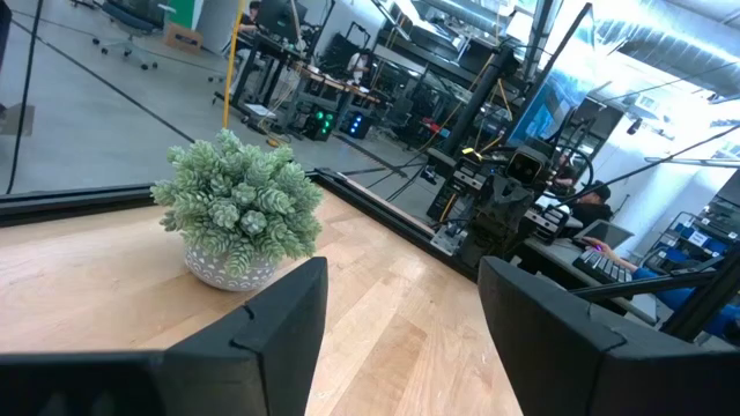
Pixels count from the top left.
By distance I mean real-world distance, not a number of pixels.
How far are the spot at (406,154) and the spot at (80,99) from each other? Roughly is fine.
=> 3.3 m
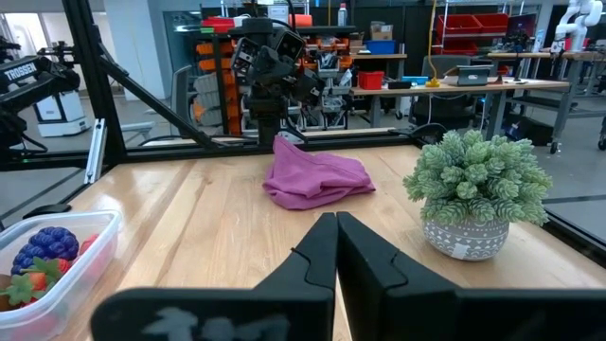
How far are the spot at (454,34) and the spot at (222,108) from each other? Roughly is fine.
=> 3.0 m
